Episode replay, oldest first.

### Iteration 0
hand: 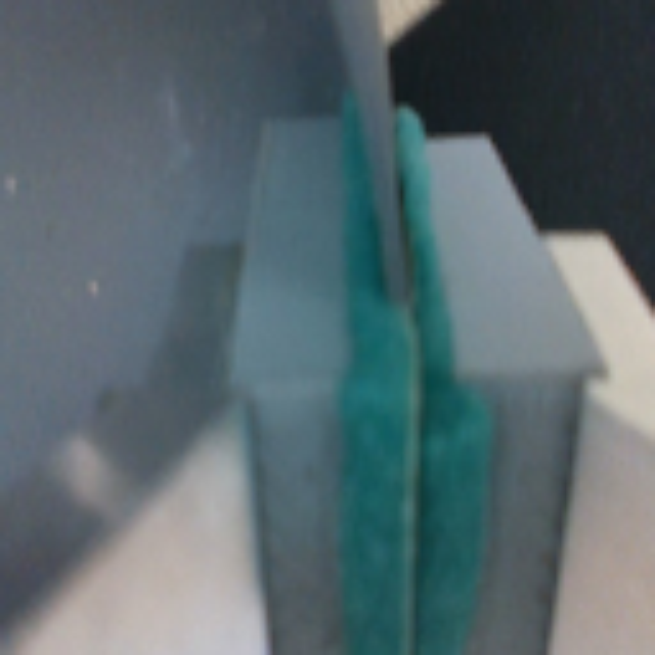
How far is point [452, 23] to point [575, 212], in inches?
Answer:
2 inches.
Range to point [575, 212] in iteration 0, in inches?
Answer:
7 inches.

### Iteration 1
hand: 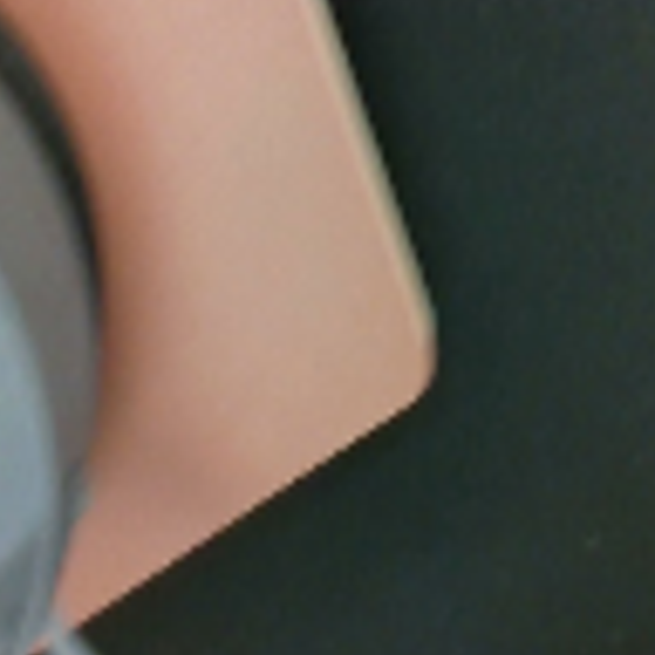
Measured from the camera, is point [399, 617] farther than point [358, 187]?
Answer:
Yep.
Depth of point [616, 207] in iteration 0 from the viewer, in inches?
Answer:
7 inches.
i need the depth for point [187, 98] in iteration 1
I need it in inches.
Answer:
7 inches.

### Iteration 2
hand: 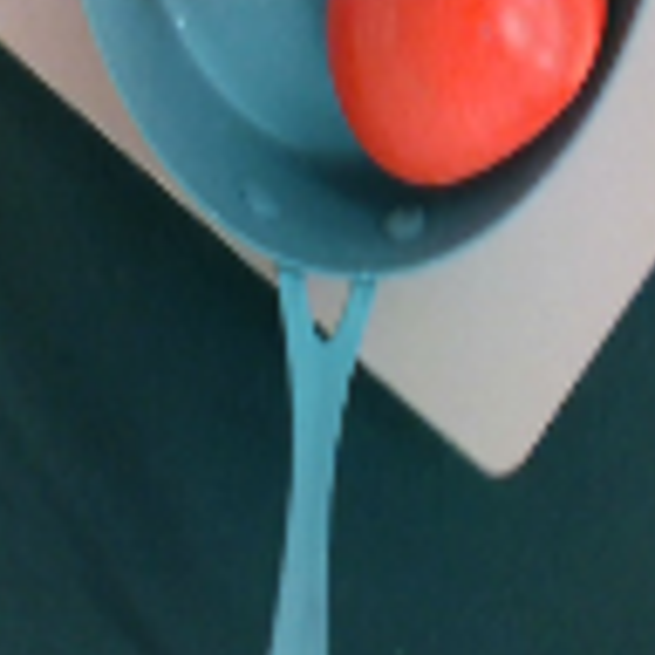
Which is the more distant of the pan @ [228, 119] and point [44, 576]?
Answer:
Point [44, 576].
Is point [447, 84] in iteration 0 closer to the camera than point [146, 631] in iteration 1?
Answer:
Yep.
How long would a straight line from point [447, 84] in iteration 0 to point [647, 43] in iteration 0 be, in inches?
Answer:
2 inches.
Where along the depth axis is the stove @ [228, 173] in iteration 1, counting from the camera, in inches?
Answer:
8 inches.
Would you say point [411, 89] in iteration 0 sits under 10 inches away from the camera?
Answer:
Yep.
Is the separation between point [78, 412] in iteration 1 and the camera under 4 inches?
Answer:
Nope.
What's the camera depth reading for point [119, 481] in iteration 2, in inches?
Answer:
11 inches.
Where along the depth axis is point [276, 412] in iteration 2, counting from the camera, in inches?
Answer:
11 inches.
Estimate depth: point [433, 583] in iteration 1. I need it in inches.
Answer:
10 inches.
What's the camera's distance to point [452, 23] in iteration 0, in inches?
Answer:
6 inches.
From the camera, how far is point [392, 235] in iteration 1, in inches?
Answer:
8 inches.
